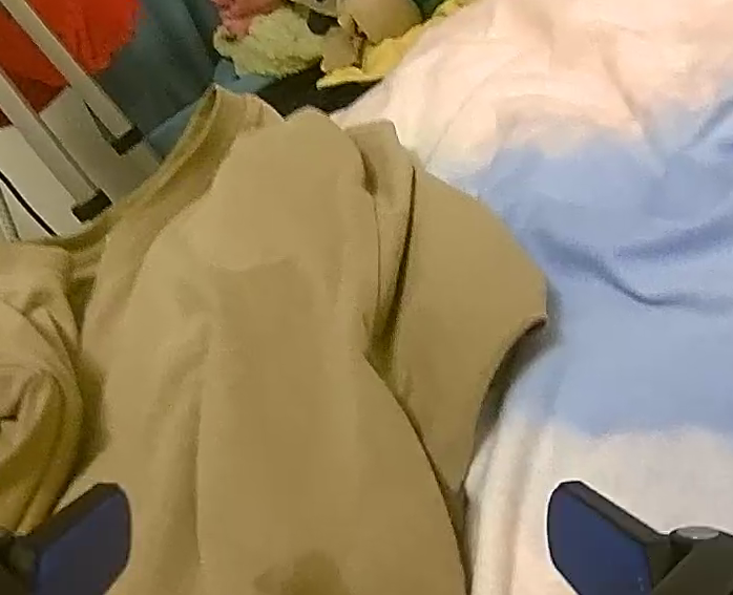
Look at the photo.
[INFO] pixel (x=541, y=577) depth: 184 millimetres.
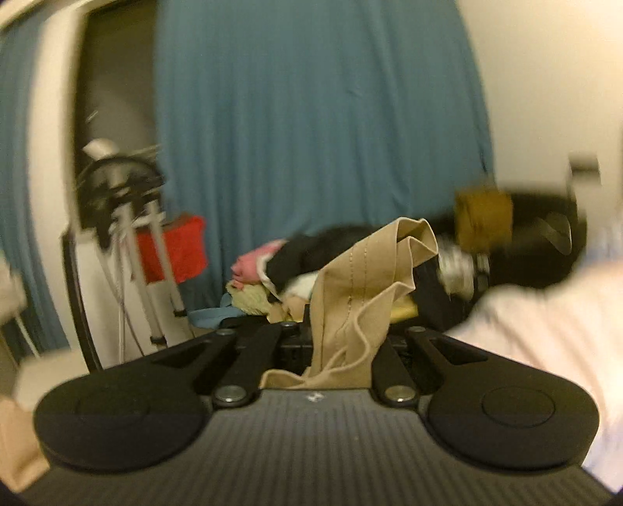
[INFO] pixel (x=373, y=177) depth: 1332 millimetres.
